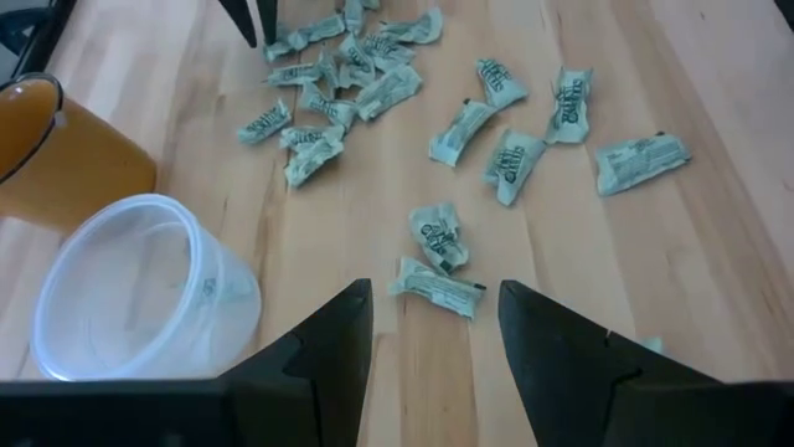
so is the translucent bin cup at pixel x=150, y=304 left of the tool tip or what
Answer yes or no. yes
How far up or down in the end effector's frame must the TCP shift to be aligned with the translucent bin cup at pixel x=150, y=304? Shift 106 mm down.
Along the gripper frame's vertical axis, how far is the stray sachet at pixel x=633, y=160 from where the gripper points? It's 10 mm up.
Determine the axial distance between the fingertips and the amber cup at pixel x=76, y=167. Still 194 mm.
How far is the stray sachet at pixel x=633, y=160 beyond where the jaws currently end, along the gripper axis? Approximately 149 mm.
